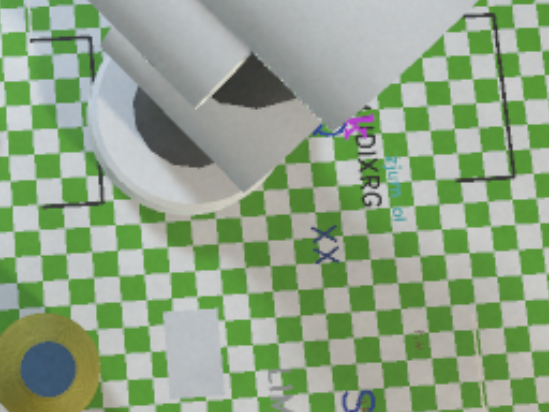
1. Is the camera more than 30cm away from the bottle at [43, 370]? Return a boolean.
True
2. Tell me the distance from the viewpoint to pixel [393, 11]. I need it in centimetres.
51.3cm.
3. Determine whether pixel [449, 82] is located at a distance greater than 130cm from the camera. Return a boolean.
False
4. Say the depth of pixel [174, 67]. I need it in centimetres.
57.7cm.
